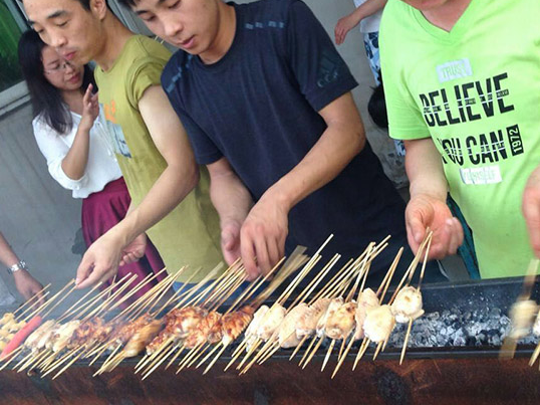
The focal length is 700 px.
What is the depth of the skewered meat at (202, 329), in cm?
276.4
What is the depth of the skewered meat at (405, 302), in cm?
234.8
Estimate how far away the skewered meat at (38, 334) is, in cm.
330.9
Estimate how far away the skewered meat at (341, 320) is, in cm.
238.9
